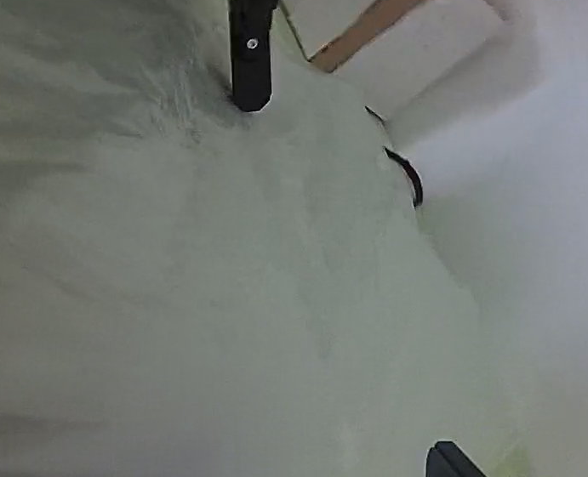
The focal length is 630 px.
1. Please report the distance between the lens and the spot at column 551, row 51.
~46.9 cm.
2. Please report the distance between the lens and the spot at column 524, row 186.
~46.5 cm.
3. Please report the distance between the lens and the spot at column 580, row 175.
~44.3 cm.
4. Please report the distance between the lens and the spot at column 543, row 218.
~45.4 cm.
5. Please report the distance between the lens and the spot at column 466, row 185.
~49.0 cm.
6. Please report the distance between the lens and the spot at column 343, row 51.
~47.5 cm.
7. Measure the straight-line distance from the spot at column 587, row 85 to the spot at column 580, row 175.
~7.5 cm.
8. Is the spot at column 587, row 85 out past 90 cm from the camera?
No.
